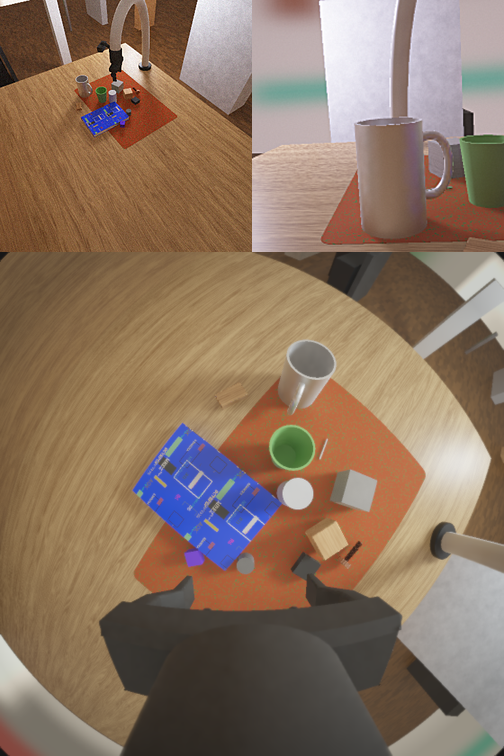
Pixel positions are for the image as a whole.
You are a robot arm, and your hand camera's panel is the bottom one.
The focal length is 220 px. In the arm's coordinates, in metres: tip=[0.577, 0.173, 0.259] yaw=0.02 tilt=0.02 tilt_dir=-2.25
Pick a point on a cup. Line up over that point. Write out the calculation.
Cup: at (292, 447)
Spot straight below the gripper: (251, 529)
Error right in the picture ≈ 0.073 m
Error up in the picture ≈ 0.138 m
Picture right, in the arm's axes = (cos(yaw), sin(yaw)) = (cos(0.02), sin(0.02)) = (1.000, 0.020)
Picture up, in the arm's axes = (-sin(yaw), cos(yaw)) = (-0.020, 1.000)
Move = error right × picture right + error up × picture up = 0.073 × (1.000, 0.020) + 0.138 × (-0.020, 1.000) = (0.070, 0.139) m
Target = tip + move = (0.577, 0.173) + (0.070, 0.139) = (0.647, 0.312) m
Distance to move = √(0.070² + 0.139²) = 0.156 m
Lined up already (within 0.02 m)? 0.156 ≥ 0.02, so no
